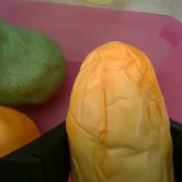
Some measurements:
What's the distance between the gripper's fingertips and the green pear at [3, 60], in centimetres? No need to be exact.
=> about 9 centimetres
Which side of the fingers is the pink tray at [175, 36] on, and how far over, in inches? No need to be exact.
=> right 3 inches
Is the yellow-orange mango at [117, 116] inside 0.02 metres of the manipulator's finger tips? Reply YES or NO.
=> NO
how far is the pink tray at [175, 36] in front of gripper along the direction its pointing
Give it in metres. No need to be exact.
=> about 0.12 metres
